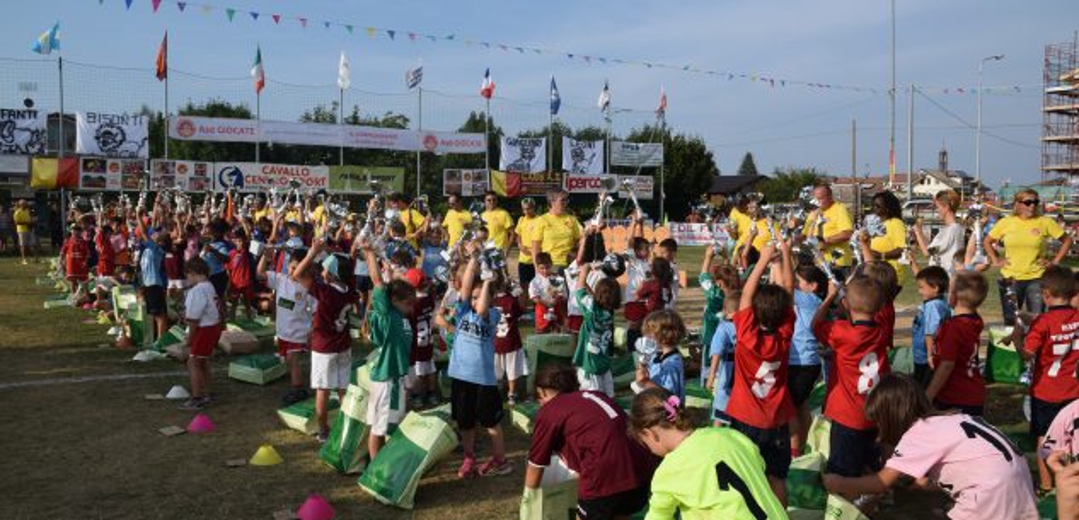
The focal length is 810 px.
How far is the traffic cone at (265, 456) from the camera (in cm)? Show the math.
Edge pixels: (248, 461), (283, 459)
True span ≈ 27.5 cm
Apparent span = √((283 − 248)² + (461 − 459)²) = 35 px
Distance from the camera = focal length × true span / apparent span = 810 × 27.5 / 35 = 636.4 cm
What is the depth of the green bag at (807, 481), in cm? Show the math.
Edge pixels: (808, 453), (808, 509)
True span ≈ 36.4 cm
Apparent span = 509 − 453 = 56 px
Distance from the camera = focal length × true span / apparent span = 810 × 36.4 / 56 = 526.5 cm
